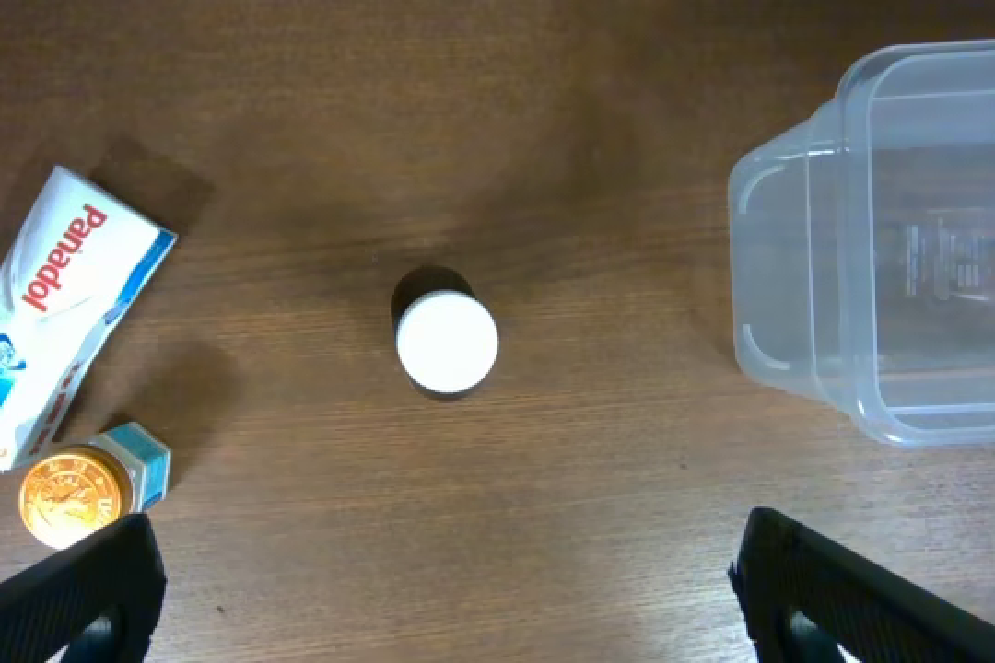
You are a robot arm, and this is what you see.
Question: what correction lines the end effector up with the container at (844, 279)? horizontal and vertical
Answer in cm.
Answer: Move the gripper 13.1 cm right and 0.1 cm up.

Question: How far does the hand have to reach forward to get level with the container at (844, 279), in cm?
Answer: The container at (844, 279): 11.6 cm.

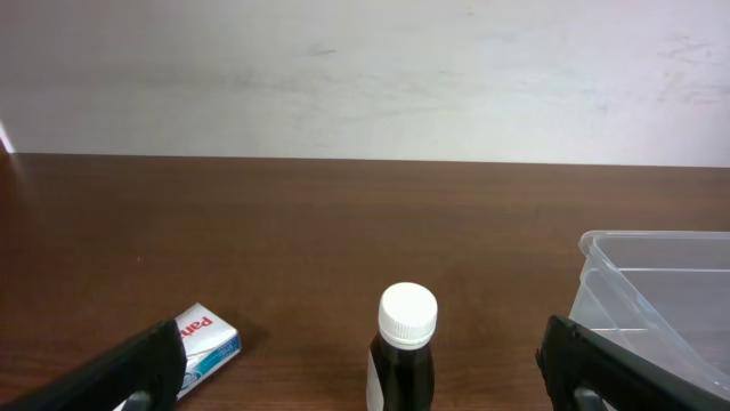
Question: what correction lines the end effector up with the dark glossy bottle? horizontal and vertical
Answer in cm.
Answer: Move the gripper 1.9 cm right and 9.6 cm down.

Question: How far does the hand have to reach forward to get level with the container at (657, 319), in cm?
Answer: The container at (657, 319): 8.3 cm.

